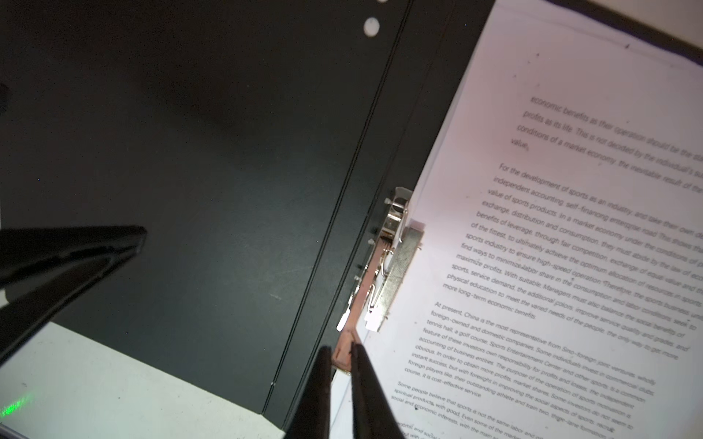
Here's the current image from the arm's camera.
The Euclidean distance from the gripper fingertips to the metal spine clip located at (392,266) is 3 inches.
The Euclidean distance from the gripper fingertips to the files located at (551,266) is 5 inches.
